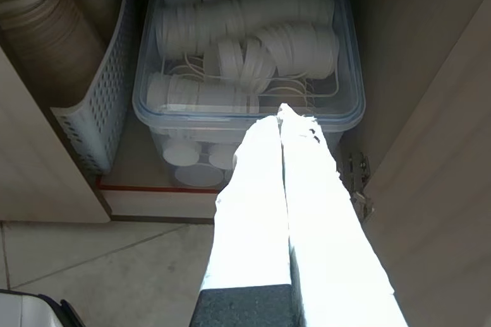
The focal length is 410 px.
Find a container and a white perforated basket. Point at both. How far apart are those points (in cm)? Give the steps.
Container: at (198, 103), depth ≈ 53.3 cm
White perforated basket: at (91, 120), depth ≈ 59.4 cm
Gap in the image plane ≈ 16.5 cm
Depth gap = 59.4 − 53.3 = 6.1 cm
Distance = √(gap in the image plane² + depth gap²) = √(16.5² + 6.1²) = 17.6 cm
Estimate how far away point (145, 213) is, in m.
0.711
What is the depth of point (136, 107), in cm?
52.3
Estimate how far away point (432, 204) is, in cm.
39.7
